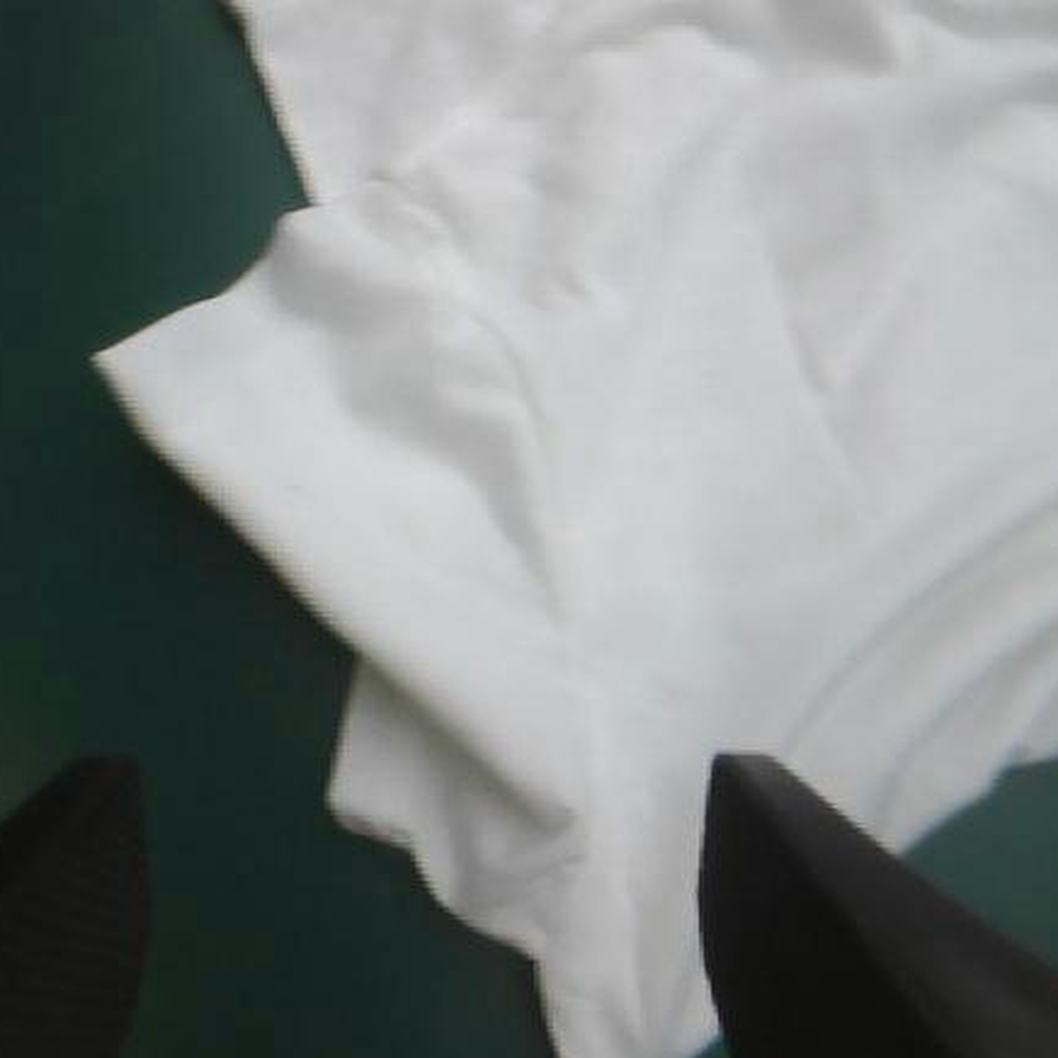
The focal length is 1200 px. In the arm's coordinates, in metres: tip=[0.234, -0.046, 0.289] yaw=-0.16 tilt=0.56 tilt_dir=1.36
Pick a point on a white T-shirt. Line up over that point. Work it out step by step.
White T-shirt: at (707, 382)
Where the gripper would land: (405, 786)
Gap right in the image ≈ 0.090 m
Gap up in the image ≈ 0.113 m
Image right, in the arm's axes = (cos(yaw), sin(yaw)) = (cos(-0.16), sin(-0.16)) = (0.987, -0.159)
Image up, in the arm's axes = (-sin(yaw), cos(yaw)) = (0.159, 0.987)
Move = gap right * image right + gap up * image up = 0.090 * (0.987, -0.159) + 0.113 * (0.159, 0.987) = (0.107, 0.097) m
New position = tip + move = (0.234, -0.046) + (0.107, 0.097) = (0.341, 0.051) m
Distance to move = sqrt(0.107^2 + 0.097^2) = 0.144 m
Lined up to begin with (within 0.02 m)? 0.144 >= 0.02, so no
